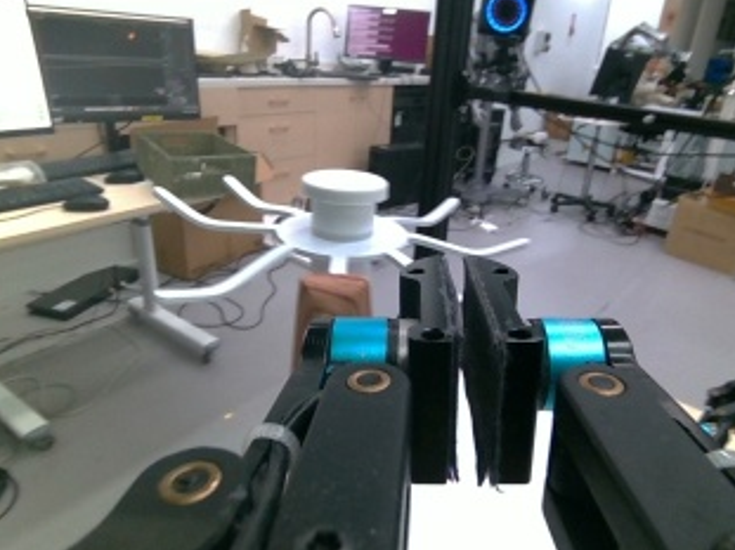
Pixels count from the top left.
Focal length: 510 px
Input: How far apart, point to point, are the spot at (514, 55) and the spot at (213, 149)? [m]
Output: Around 1.02 m.
Input: If you measured from the camera, would the spot at (627, 79) or the spot at (126, 180) be closer?
Output: Going with the spot at (126, 180).
Input: Camera-to-spot at (514, 55) range? [m]
Output: 1.32 m or so.
Input: Which is further into the scene, the spot at (81, 95) or the spot at (551, 246)?
Output: That's the spot at (551, 246).
